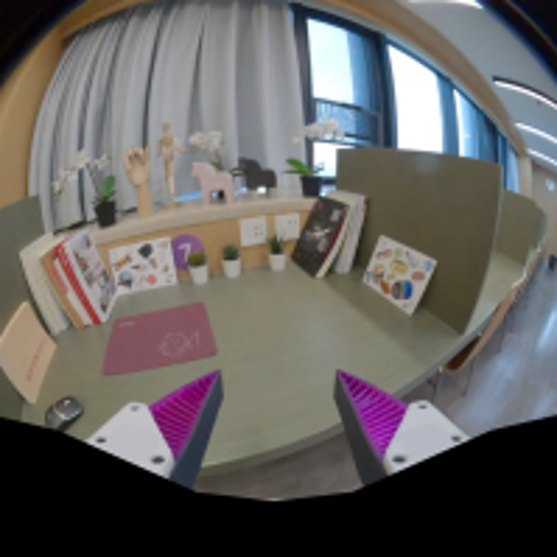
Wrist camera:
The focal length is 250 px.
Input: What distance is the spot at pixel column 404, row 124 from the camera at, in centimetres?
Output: 142.4
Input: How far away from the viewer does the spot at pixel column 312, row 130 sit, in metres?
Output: 0.696
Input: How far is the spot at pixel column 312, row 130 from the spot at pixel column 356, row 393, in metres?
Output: 0.800
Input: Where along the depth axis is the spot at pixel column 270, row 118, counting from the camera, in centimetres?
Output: 96.7
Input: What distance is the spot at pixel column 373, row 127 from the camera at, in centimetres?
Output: 134.4
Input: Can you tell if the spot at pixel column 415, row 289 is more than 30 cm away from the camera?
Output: Yes.
